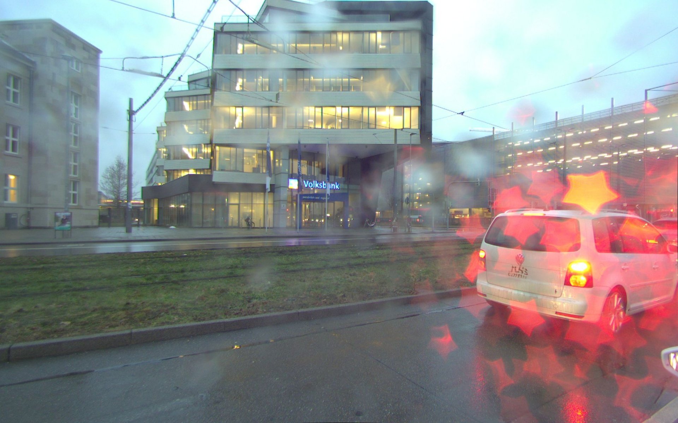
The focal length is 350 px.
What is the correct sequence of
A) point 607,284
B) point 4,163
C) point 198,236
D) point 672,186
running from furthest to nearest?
point 4,163
point 672,186
point 198,236
point 607,284

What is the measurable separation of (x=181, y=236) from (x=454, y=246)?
44.5 feet

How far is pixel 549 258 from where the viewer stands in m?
4.48

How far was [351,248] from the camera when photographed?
13872 millimetres

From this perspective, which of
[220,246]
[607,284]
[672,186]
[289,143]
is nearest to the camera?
[607,284]

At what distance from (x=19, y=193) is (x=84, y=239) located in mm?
16148

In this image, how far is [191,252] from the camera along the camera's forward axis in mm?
12394

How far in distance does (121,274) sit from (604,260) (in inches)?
350

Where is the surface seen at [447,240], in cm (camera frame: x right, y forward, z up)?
(579, 1890, -139)

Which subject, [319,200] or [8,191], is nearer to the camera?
[8,191]

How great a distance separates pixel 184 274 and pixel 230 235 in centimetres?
1210

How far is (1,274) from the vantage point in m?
7.67

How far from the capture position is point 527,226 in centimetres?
477

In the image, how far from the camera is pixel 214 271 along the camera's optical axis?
26.3ft

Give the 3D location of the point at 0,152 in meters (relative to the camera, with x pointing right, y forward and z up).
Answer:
(-24.18, 24.66, 4.23)

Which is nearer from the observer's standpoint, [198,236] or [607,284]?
[607,284]

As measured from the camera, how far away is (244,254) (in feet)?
37.4

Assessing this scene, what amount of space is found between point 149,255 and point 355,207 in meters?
32.9

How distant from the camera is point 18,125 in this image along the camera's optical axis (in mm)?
25980

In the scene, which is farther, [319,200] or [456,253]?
[319,200]

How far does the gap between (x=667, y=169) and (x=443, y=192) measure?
19199 millimetres

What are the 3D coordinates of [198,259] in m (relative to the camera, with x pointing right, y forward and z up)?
(-4.25, 10.35, -1.30)

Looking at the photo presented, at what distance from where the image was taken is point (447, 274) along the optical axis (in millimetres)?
7765
